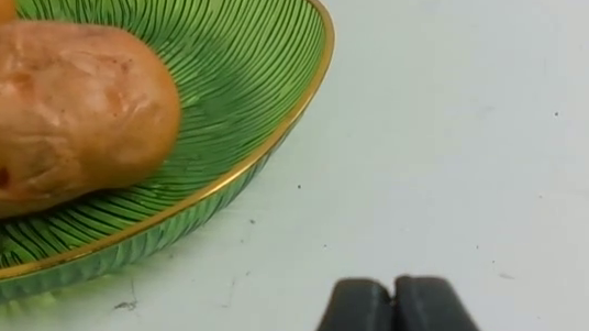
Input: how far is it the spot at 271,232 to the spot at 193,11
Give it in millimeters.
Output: The spot at 271,232 and the spot at 193,11 sit about 136 millimeters from each other.
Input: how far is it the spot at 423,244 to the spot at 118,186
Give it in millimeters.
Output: The spot at 423,244 and the spot at 118,186 sit about 110 millimeters from each other.
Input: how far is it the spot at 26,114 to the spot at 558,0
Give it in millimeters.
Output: The spot at 26,114 and the spot at 558,0 sit about 272 millimeters from each other.
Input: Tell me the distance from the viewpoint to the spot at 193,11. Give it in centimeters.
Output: The camera sees the spot at 193,11 at a depth of 45.3 centimeters.
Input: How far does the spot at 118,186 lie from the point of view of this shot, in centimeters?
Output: The camera sees the spot at 118,186 at a depth of 35.8 centimeters.
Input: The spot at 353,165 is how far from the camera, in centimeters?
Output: Along the camera's viewing axis, the spot at 353,165 is 38.9 centimeters out.
